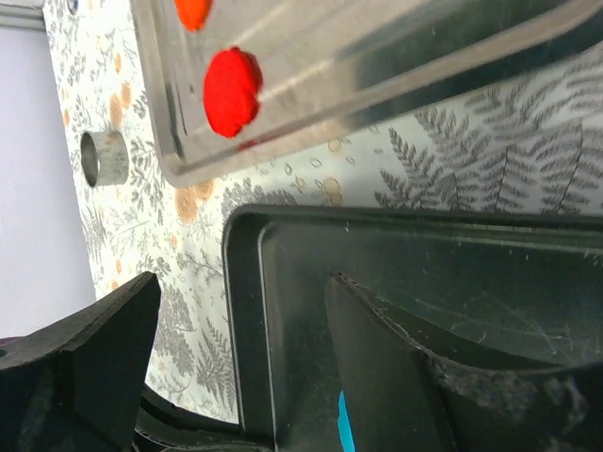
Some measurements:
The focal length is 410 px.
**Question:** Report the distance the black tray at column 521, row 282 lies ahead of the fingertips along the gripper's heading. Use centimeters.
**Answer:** 0.8 cm

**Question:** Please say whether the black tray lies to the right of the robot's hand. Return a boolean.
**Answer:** true

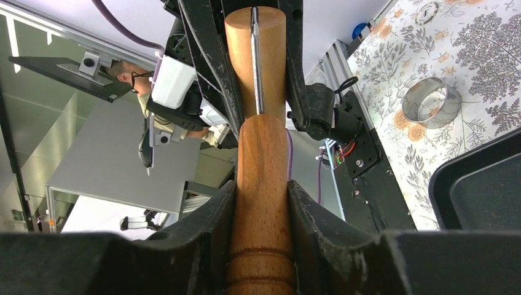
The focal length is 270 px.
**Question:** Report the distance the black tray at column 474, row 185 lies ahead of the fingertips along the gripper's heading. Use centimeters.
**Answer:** 9.2 cm

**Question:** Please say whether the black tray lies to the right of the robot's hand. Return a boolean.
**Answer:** true

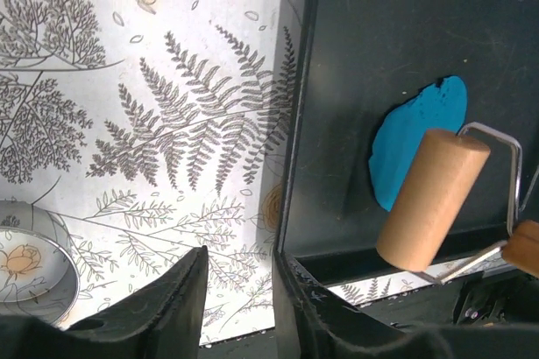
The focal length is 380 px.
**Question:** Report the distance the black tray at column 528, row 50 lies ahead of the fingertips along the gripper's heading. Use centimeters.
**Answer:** 23.2 cm

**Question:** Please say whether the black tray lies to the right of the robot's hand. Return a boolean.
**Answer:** true

